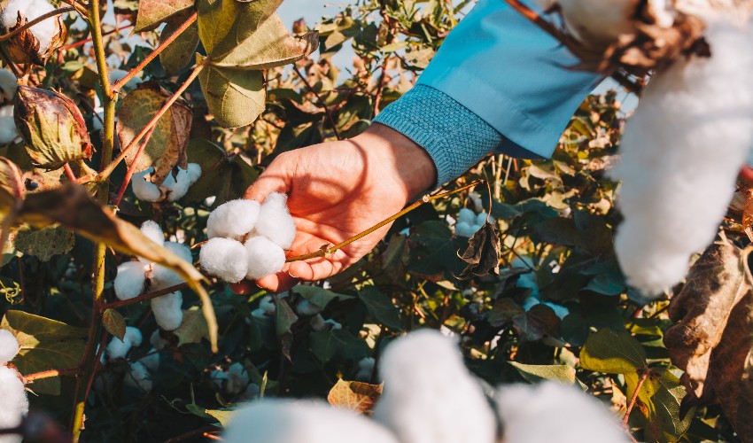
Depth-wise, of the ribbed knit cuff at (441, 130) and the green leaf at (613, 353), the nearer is the green leaf.
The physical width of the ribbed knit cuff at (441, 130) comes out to 8.9 cm.
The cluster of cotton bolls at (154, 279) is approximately 5.8 cm in width.
